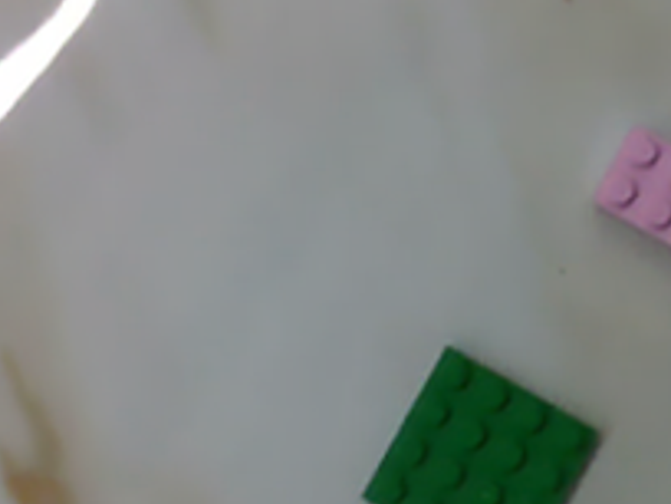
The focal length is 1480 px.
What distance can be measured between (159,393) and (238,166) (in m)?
0.044

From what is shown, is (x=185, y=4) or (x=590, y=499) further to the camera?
(x=185, y=4)

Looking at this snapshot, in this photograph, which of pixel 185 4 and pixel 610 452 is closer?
pixel 610 452

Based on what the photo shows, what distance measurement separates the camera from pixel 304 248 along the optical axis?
0.278m

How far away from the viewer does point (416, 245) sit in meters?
0.274

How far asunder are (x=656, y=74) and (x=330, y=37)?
6.1 centimetres

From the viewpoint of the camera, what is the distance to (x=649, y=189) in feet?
0.846

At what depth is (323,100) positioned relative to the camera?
280 millimetres

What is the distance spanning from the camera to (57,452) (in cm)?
28.4

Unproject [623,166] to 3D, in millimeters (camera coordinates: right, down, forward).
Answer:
(51, -15, 260)

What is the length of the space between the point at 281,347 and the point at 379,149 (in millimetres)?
41

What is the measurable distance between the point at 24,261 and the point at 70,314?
0.043ft

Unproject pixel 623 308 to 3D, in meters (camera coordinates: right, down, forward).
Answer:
(0.052, 0.010, 0.265)

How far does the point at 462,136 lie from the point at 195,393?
0.068 metres

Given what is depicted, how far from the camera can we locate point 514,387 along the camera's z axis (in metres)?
0.265

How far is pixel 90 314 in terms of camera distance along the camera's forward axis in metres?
0.285

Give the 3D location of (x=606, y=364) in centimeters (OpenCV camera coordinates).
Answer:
(4.9, 2.0, 26.5)

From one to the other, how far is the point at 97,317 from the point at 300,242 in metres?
0.040

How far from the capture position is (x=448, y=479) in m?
0.264

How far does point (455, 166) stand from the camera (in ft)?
0.899
